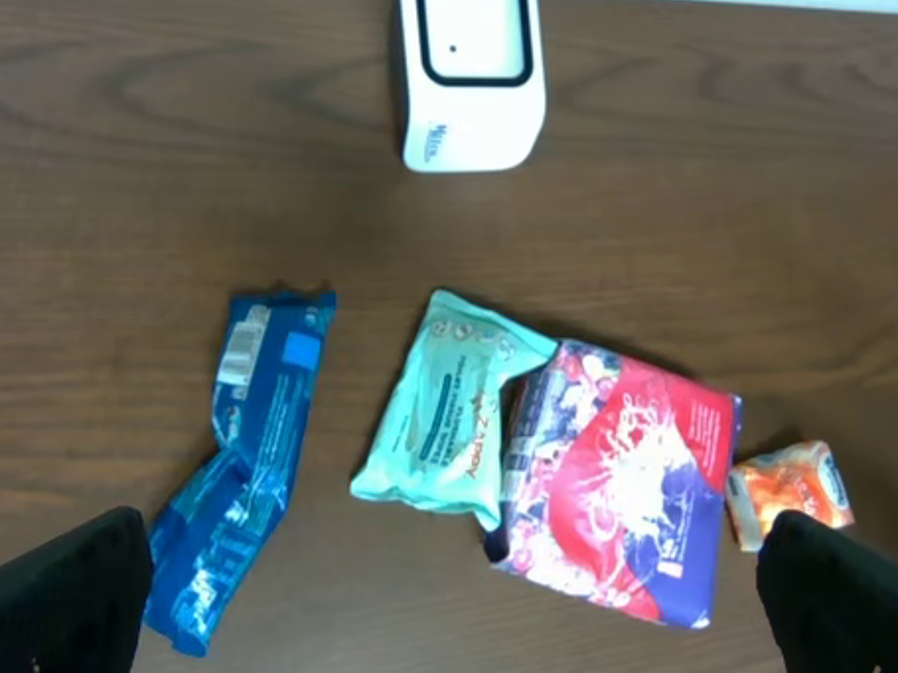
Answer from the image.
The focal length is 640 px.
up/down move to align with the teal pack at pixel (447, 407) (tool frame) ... In the end effector's frame, the vertical correction needed to align with the teal pack at pixel (447, 407) is 12 centimetres down.
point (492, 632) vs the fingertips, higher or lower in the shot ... Lower.
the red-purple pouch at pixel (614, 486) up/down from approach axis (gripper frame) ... Move the gripper 15 centimetres down.
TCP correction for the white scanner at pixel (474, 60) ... 1 centimetre right; 4 centimetres up.
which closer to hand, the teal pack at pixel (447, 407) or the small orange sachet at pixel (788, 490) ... The teal pack.
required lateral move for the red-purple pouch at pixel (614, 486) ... Right.
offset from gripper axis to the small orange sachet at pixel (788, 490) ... You'd move 20 centimetres right and 19 centimetres down.
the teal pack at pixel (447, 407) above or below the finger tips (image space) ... Above.
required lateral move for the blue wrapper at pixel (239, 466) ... Left.
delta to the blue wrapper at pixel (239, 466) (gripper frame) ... Shift 10 centimetres left, 13 centimetres down and 18 centimetres forward.
